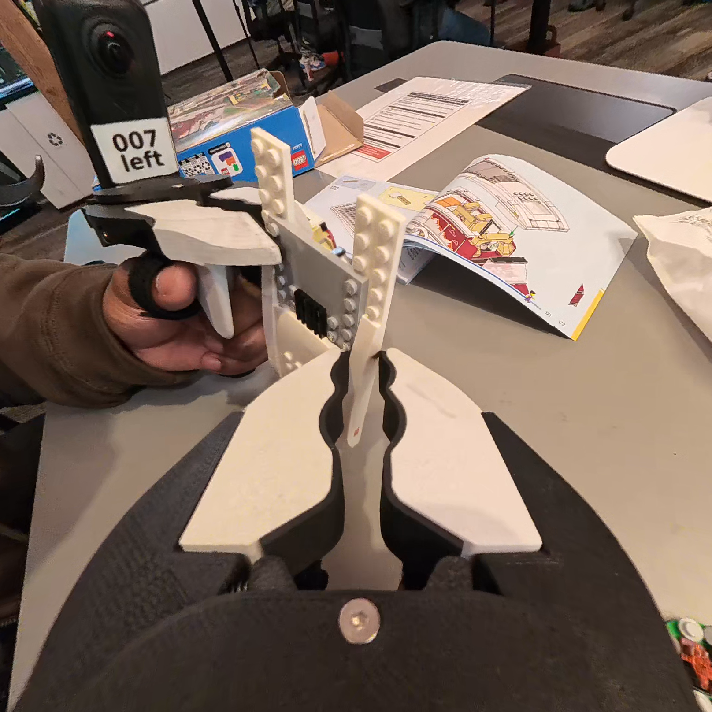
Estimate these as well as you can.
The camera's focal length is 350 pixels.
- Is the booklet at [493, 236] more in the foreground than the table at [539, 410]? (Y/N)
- N.
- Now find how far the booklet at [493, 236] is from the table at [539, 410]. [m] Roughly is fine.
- About 0.13 metres.
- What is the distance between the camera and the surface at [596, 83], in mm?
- About 455 millimetres.
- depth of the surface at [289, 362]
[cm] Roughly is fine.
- About 17 centimetres.
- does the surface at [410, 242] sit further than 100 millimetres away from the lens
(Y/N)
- Y.
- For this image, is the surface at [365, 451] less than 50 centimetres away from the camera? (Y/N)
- Y.
